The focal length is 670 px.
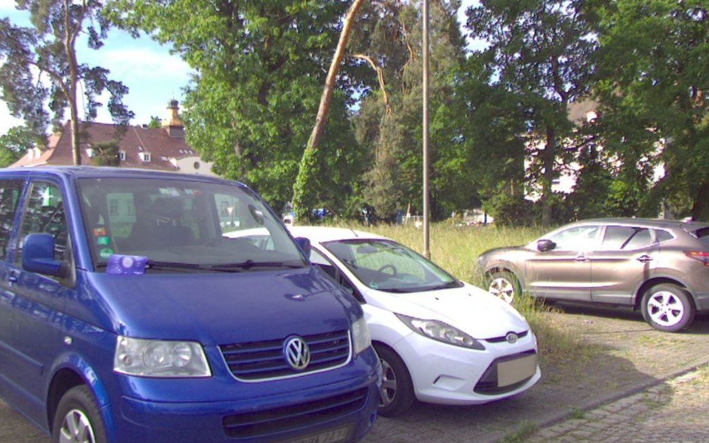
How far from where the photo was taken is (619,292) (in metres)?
11.2

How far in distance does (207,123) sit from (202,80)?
3.68 metres

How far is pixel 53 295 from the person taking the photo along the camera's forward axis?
391 cm

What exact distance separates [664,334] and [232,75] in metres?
28.9

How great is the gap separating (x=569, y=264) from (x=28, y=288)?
29.5 ft

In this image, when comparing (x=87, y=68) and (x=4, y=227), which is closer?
(x=4, y=227)

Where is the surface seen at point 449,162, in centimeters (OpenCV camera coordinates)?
(819, -509, 6079)

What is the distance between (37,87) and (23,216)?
4617cm

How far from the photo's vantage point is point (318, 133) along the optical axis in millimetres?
34386

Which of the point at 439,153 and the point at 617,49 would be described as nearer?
the point at 617,49

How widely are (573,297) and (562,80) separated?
34.6 m

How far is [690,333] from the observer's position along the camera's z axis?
9873 millimetres

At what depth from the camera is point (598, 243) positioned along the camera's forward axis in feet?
36.1

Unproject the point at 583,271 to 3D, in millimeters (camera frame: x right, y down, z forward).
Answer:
(3576, 757, 11093)

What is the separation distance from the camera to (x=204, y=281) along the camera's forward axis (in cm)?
375

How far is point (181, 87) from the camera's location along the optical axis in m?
37.5

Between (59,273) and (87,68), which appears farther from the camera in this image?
(87,68)

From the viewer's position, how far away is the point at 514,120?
44.0 metres

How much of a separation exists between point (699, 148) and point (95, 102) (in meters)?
41.6

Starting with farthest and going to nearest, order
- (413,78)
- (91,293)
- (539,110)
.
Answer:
1. (539,110)
2. (413,78)
3. (91,293)

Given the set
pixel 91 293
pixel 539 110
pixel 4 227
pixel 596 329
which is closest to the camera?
pixel 91 293

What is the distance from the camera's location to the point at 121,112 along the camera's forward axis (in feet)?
154

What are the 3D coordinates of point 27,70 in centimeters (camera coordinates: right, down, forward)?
(-2330, -1034, 4558)
